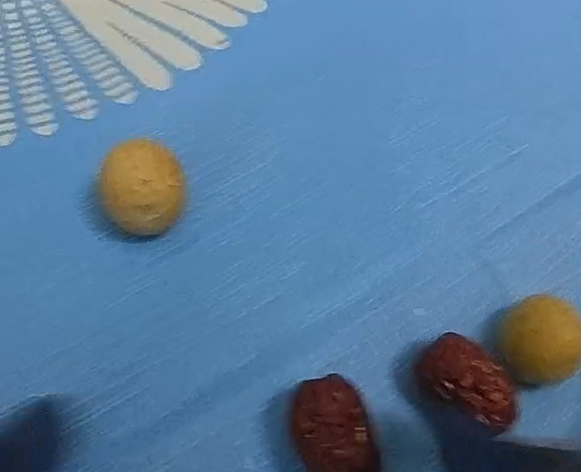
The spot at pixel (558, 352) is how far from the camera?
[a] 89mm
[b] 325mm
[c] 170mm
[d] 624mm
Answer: c
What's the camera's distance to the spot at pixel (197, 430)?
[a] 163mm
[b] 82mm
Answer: a
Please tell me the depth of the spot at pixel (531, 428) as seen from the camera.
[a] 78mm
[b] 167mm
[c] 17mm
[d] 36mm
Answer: b
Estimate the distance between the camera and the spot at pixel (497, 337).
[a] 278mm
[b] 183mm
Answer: b
